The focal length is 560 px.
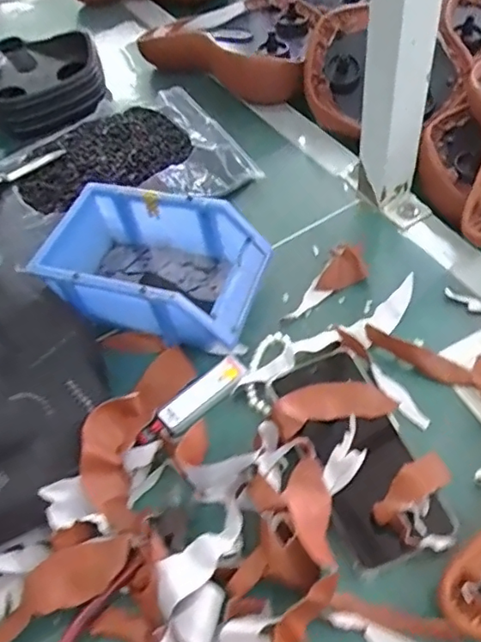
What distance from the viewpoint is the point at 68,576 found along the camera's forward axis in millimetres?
371

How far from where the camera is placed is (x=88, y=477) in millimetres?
404

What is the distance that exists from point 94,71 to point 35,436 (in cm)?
53.8

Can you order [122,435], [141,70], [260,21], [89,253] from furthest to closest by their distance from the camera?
1. [141,70]
2. [260,21]
3. [89,253]
4. [122,435]

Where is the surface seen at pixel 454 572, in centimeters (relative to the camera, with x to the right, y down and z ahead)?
(13.0, 15.3, 32.5)

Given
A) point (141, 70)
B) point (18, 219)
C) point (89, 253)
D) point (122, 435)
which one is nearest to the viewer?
point (122, 435)

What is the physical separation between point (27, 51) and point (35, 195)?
1.173 feet

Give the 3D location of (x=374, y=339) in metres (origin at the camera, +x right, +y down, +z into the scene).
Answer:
(0.114, 0.017, 0.472)

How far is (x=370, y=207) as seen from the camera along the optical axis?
0.591 metres

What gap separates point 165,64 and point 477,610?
760 millimetres

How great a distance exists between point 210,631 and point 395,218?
0.419m

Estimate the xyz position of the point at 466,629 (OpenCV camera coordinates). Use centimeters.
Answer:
(13.2, 18.0, 31.1)

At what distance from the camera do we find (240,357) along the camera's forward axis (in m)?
0.481

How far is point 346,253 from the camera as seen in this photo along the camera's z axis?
521mm

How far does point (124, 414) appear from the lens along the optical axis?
428 mm

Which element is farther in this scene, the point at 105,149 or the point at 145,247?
the point at 105,149

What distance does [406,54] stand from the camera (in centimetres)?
47.0

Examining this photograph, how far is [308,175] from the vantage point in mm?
745

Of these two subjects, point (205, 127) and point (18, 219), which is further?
point (205, 127)

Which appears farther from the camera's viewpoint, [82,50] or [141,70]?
[141,70]

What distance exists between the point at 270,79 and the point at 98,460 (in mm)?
550

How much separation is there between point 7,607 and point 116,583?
7.9 centimetres

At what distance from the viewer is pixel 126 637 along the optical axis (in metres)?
0.357
